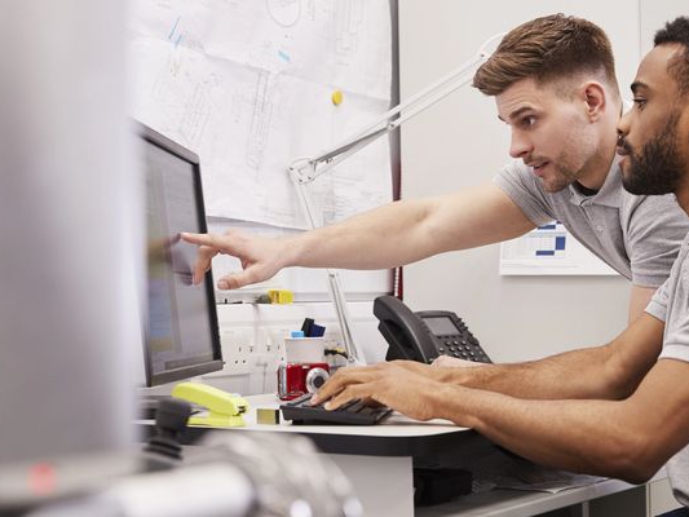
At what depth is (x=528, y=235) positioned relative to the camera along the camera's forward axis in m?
2.34

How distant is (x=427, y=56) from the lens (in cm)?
258

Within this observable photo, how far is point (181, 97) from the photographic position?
6.59 feet

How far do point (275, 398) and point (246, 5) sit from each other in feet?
2.82

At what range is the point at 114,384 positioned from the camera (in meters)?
0.26

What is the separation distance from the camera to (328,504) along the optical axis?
0.35 metres

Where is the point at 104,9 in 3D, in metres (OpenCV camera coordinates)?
(-0.06, -0.06, 0.26)

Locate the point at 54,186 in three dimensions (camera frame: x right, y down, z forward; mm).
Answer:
(-70, -17, 248)

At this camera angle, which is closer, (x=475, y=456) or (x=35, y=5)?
(x=35, y=5)

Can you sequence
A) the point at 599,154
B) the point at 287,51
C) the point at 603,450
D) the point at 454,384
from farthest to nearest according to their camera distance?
the point at 287,51
the point at 599,154
the point at 454,384
the point at 603,450

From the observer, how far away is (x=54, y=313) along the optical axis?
25 cm

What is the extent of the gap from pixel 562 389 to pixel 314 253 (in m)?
0.55

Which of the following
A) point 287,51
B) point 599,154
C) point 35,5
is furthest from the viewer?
point 287,51

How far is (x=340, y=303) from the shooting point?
2225 millimetres

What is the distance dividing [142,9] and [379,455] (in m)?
1.06

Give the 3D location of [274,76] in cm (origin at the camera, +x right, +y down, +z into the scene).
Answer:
(-16, -41, 226)

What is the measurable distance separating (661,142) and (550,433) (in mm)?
463

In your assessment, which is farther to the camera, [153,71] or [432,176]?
[432,176]

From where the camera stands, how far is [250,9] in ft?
7.18

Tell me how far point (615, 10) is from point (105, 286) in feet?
7.11

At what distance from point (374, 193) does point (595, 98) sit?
82 centimetres

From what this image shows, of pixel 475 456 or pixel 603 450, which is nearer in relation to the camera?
pixel 603 450

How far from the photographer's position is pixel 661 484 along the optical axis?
183 cm
